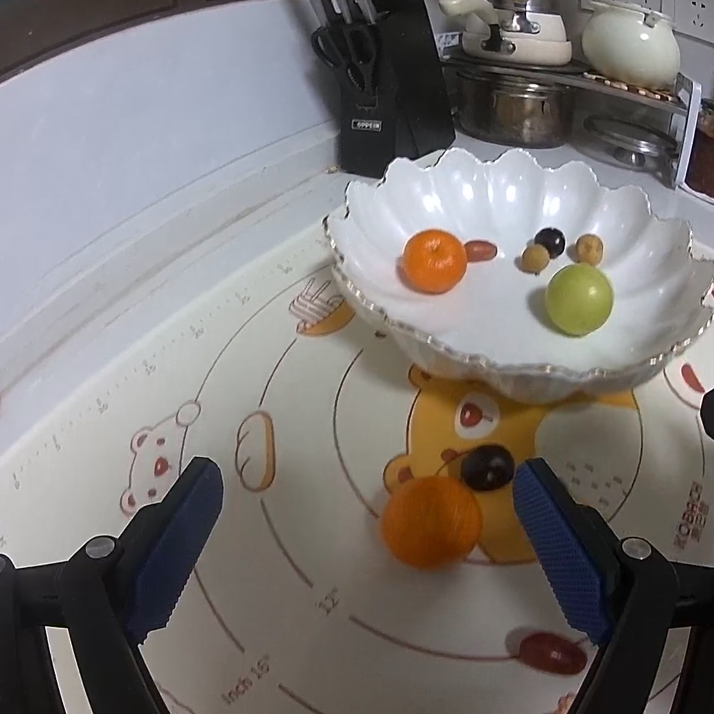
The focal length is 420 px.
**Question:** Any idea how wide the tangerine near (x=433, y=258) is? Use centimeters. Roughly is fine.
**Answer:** 5

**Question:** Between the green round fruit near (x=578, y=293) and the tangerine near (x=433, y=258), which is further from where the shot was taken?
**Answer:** tangerine

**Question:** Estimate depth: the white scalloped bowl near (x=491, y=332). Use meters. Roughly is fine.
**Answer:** 0.28

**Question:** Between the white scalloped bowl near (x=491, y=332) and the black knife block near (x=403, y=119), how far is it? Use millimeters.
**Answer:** 309

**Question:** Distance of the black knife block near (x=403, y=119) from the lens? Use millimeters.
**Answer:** 444

